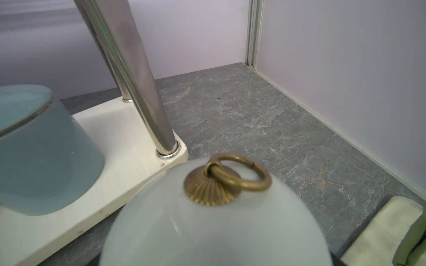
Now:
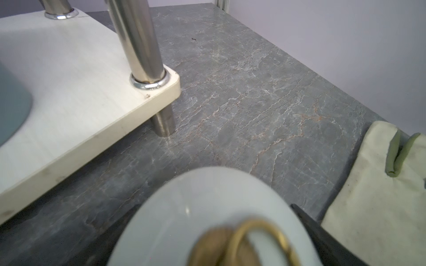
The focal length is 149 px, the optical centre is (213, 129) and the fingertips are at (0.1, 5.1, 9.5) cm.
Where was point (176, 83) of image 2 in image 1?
[183, 154]
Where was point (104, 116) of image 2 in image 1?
[135, 178]
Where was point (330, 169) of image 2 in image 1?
[325, 243]
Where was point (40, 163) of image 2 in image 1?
[99, 206]
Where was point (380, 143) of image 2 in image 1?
[395, 224]
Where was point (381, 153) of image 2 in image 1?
[393, 238]
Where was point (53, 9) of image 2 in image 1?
[126, 95]
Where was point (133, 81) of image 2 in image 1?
[156, 152]
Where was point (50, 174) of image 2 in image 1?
[102, 212]
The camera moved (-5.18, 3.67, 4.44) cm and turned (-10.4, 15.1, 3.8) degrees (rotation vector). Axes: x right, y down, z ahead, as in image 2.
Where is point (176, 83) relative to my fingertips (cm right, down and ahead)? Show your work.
Match in image 1: (183, 154)
Lens distortion: small, but non-square pixels can throw off triangulation
Depth by eye ~ 12.5 cm
Right of the camera ~ -3.1 cm
Down from the camera ~ -3.6 cm
Offset = (right, down, depth) - fingertips = (-3.1, -3.6, 12.5) - (0.1, 5.1, 9.5) = (-3.2, -8.7, 3.0) cm
Between the fingers? no
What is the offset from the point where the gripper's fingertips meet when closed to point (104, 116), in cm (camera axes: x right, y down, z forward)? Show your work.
Match in image 1: (135, 178)
Lens distortion: small, but non-square pixels can throw off triangulation
Depth by eye ~ 9.8 cm
Right of the camera = (x - centre x) * depth / focal length = (104 - 213) * 9.8 / 149 = -7.2 cm
Down from the camera = (y - centre y) * depth / focal length = (116 - 129) * 9.8 / 149 = -0.9 cm
Offset = (right, down, depth) - fingertips = (-7.2, -0.9, 9.8) - (0.1, 5.1, 9.5) = (-7.3, -6.0, 0.3) cm
Between the fingers? no
